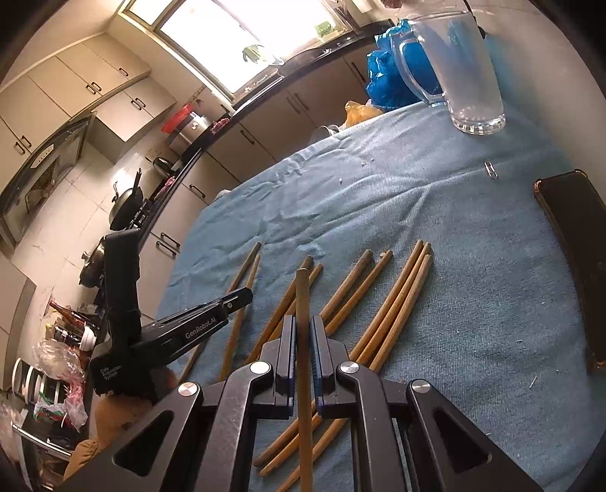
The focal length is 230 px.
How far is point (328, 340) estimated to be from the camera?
3.82 inches

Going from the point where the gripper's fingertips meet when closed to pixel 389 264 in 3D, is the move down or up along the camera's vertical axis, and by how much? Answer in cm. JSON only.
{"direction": "up", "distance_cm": 3.4}

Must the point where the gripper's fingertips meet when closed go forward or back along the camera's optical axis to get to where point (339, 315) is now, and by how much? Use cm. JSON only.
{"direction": "forward", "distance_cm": 5.2}

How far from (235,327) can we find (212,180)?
1423mm

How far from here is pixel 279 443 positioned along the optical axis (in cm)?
14.4

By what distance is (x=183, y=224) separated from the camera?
1.194 metres

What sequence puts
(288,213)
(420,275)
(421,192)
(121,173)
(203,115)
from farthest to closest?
(203,115) > (121,173) > (288,213) > (421,192) > (420,275)

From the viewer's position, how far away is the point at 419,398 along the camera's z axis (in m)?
0.056

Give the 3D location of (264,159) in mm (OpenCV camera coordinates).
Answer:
(-230, -692, 1455)

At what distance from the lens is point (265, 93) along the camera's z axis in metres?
1.046

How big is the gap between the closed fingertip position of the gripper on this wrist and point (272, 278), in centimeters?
13.8

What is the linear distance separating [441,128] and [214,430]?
13.65 inches

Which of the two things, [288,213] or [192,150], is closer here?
[288,213]

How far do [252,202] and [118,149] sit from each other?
1.589 meters

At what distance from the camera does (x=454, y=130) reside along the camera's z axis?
8.16 inches

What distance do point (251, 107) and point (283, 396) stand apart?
1451 millimetres

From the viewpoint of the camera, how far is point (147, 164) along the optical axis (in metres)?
1.528

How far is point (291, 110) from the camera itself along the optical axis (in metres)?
1.127

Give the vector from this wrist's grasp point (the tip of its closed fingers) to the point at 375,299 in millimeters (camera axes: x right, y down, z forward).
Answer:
(60, -6, 47)

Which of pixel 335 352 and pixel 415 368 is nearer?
pixel 335 352

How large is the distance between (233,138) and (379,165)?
137.1 cm

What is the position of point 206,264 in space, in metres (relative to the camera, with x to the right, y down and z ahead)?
(-0.161, 0.006, 0.387)

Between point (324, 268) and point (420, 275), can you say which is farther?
point (324, 268)

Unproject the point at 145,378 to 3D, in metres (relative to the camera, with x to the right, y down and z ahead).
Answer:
(-0.106, 0.081, 0.120)

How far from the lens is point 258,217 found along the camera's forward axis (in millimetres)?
360

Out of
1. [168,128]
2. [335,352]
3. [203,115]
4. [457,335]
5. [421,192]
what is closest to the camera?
[335,352]

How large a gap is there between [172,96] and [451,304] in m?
2.367
